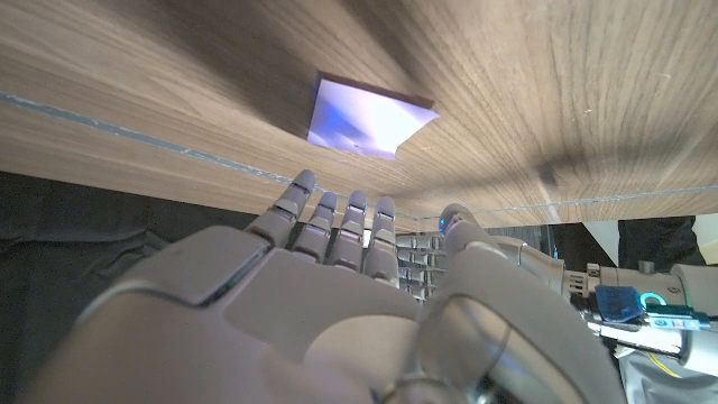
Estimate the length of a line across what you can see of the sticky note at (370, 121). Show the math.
Physical size ≈ 7.5 cm
Opposite edges: (313, 106), (413, 133)
Size in the image = √((413 - 313)² + (133 - 106)²) = 104 px
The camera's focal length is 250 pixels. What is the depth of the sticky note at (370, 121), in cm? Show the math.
Distance = focal length × physical size / size in the image = 250 × 7.5 / 104 = 18.0 cm
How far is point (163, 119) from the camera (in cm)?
18.6
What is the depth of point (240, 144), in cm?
21.8
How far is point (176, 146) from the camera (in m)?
0.227
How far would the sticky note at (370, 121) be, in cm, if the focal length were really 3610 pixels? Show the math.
Distance = focal length × physical size / size in the image = 3610 × 7.5 / 104 = 260.3 cm
